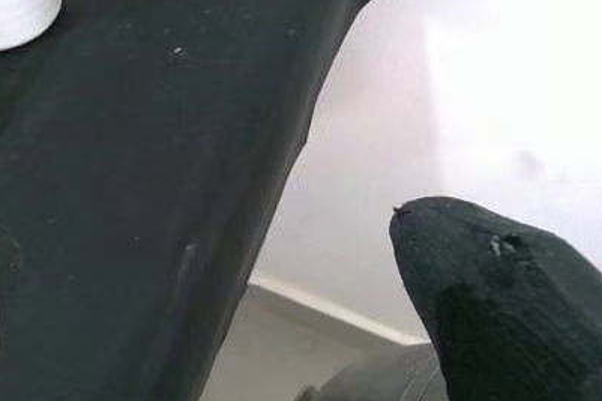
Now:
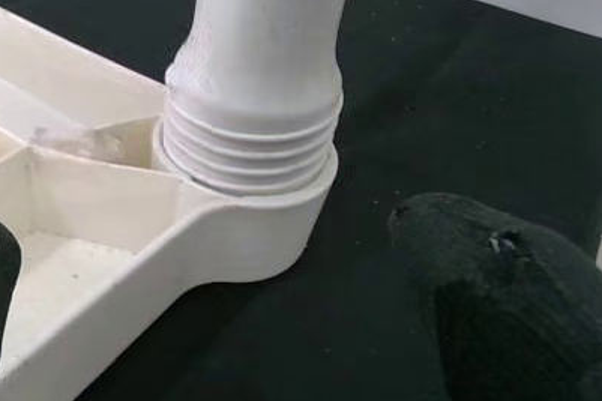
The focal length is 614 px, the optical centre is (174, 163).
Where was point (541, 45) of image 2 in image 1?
out of view
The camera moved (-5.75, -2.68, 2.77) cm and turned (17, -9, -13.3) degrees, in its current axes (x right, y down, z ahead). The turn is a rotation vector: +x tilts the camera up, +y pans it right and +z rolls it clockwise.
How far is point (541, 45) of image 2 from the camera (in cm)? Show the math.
In image 1: out of view, so can't triangulate
Depth by eye ≈ 33.0 cm
